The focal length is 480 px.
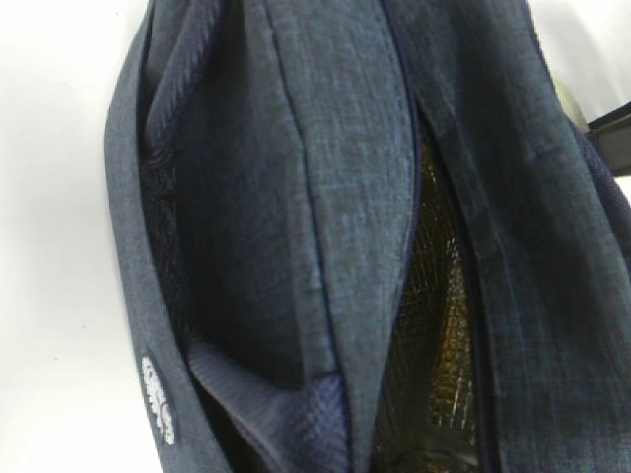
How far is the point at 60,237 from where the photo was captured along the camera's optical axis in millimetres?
282

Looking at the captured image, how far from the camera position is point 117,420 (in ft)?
0.878

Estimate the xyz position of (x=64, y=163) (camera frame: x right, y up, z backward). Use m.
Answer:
(-0.150, 0.034, -0.292)

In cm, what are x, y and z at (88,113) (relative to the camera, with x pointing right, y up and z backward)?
(-14.0, 6.6, -30.2)

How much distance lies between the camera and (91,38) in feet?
1.026

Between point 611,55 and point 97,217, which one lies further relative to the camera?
point 611,55

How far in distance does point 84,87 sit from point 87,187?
2.57 inches

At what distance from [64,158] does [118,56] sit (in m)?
0.076

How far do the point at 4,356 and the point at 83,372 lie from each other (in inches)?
1.62

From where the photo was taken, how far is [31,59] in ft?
0.988

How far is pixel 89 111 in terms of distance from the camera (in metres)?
0.302

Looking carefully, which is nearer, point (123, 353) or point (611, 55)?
point (123, 353)

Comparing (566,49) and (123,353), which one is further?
(566,49)

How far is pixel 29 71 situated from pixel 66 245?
0.112m

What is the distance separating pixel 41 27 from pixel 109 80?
0.053 meters

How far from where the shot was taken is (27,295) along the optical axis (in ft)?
0.890

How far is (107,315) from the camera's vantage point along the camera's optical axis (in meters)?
0.278

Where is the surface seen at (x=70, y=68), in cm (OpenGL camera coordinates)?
(-15.3, 9.5, -30.6)

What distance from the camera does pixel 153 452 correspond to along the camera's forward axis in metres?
0.267

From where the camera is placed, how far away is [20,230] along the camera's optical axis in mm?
278

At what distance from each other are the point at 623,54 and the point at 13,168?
47.8cm
